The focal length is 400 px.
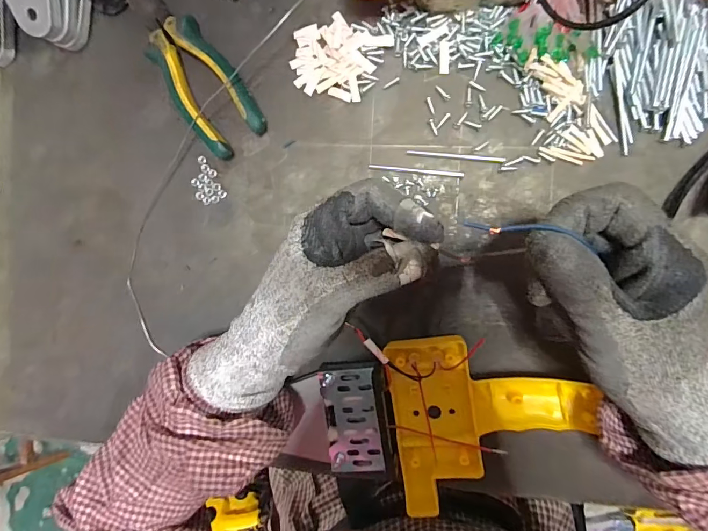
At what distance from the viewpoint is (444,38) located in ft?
0.965

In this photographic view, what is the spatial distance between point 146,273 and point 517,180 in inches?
12.06

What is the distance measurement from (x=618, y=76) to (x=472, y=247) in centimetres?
15.4

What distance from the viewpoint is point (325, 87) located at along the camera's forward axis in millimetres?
309

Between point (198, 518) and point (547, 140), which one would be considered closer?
point (547, 140)

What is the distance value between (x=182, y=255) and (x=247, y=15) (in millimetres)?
202

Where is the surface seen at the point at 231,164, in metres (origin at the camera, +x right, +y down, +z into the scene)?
(-0.100, -0.082, 0.326)

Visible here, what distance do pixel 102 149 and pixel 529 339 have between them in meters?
0.379

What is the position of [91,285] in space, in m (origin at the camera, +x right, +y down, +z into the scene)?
(-0.225, 0.017, 0.342)

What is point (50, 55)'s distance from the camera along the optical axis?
0.340 metres

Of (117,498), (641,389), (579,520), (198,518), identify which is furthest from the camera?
(579,520)

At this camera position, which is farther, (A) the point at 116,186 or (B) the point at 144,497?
(A) the point at 116,186

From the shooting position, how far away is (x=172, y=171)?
330 mm

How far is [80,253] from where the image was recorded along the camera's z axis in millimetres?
343

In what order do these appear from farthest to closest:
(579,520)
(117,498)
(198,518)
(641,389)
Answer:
(579,520) > (198,518) > (117,498) > (641,389)

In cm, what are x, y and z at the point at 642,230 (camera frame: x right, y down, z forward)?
(12.4, -1.5, 17.1)

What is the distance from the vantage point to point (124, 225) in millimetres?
333

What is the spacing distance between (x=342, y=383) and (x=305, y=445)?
5.8 centimetres

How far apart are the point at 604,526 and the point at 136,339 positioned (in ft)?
3.990

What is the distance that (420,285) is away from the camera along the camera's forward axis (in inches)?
12.19

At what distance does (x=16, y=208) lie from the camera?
13.64 inches

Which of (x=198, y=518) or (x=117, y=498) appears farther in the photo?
(x=198, y=518)

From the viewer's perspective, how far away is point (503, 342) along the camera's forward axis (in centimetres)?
30.5
